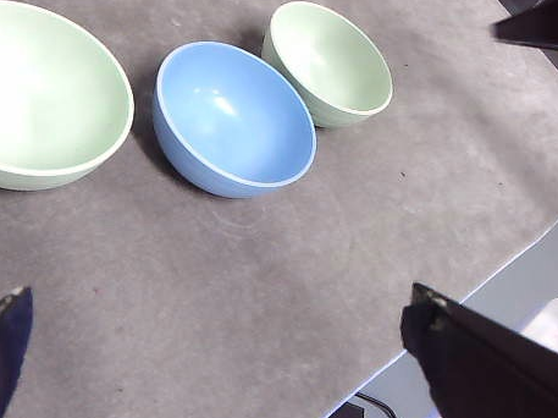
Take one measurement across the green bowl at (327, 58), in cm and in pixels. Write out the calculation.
Actual size ≈ 13.3 cm
Opposite edges: (282, 5), (369, 115)
Apparent size = √((369 - 282)² + (115 - 5)²) = 140 px
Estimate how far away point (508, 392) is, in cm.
8.3
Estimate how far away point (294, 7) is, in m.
0.54
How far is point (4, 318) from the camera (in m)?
0.10
